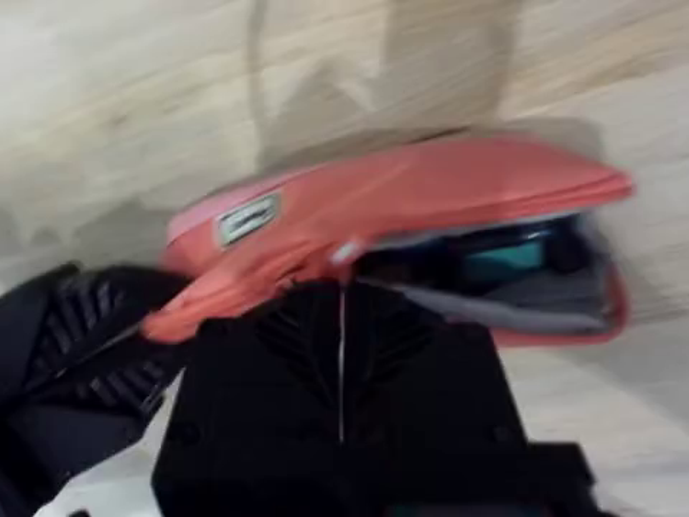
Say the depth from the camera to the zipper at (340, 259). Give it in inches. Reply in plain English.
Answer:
I'd say 8.6 inches.
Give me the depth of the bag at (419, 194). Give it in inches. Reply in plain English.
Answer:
The depth is 8.4 inches.
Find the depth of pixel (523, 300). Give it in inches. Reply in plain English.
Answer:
That's 9.3 inches.
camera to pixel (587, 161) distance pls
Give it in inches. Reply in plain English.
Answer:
The camera is 8.1 inches from pixel (587, 161).
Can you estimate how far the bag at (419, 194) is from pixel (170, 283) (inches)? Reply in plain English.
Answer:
About 5.0 inches apart.
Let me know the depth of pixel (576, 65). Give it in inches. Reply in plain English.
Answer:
Around 9.8 inches.
